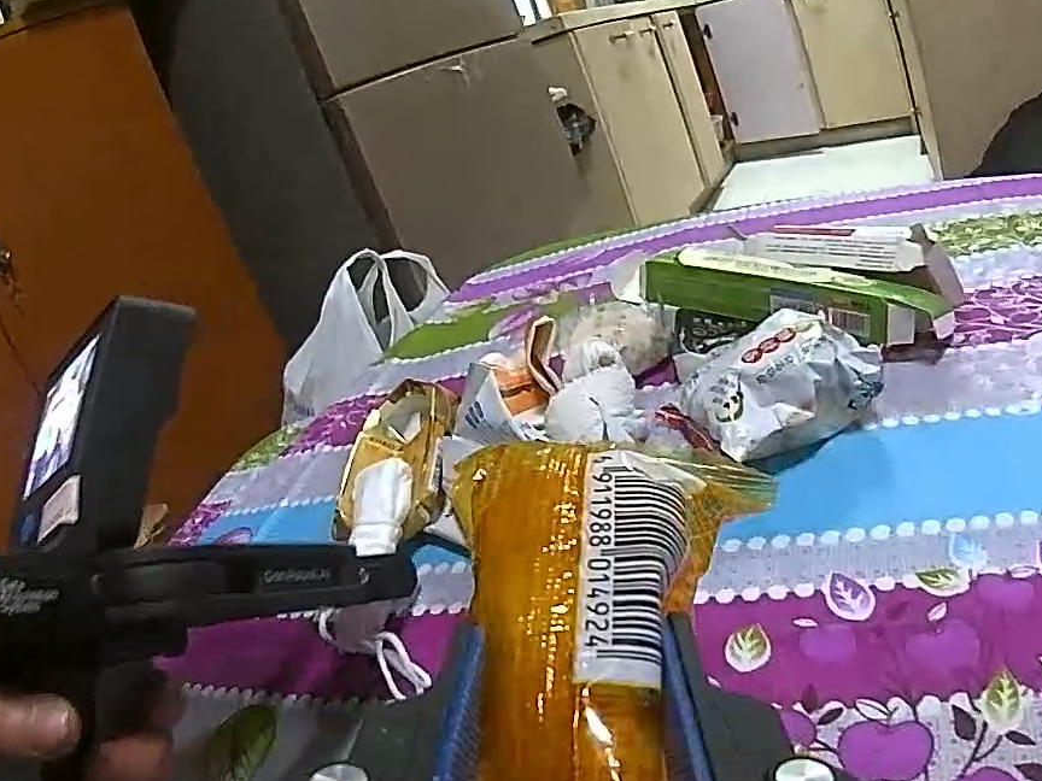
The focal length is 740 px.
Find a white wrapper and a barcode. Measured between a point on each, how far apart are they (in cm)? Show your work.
White wrapper: pixel (779, 389), depth ≈ 27.3 cm
Barcode: pixel (631, 514), depth ≈ 13.0 cm
Gap across the image ≈ 7.8 cm
Depth gap = 27.3 - 13.0 = 14.3 cm
Distance = √(gap across the image² + depth gap²) = √(7.8² + 14.3²) = 16.3 cm
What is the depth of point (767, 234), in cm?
40.4
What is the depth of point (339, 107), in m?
0.929
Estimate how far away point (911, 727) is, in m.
0.173
